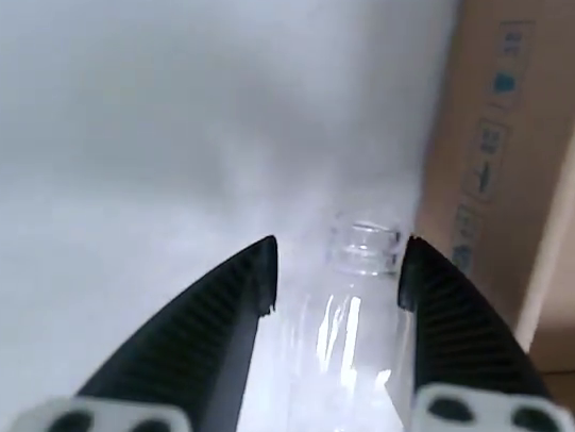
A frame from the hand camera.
Prompt: Tell me the depth offset from the spot at pixel (377, 122) to the spot at pixel (559, 272).
(1) 31mm
(2) 64mm
Response: (1)

Prompt: How far away from the viewer does the spot at pixel (337, 212) sit?
(1) 282mm
(2) 499mm
(3) 159mm
(4) 885mm
Response: (3)

Prompt: depth from camera for the open-necked bottle at (350, 324)
(1) 98mm
(2) 56mm
(3) 173mm
Response: (3)

Prompt: Tell me how much more distant the spot at pixel (291, 200) is than the spot at pixel (106, 36).
(1) 98mm
(2) 47mm
(3) 23mm
Response: (3)

Prompt: Tell me the distance between the camera and the spot at pixel (450, 199).
(1) 145mm
(2) 18mm
(3) 72mm
(4) 36mm
Response: (1)

Prompt: Find the depth of the spot at pixel (125, 119).
(1) 212mm
(2) 140mm
(3) 322mm
(4) 92mm
Response: (2)

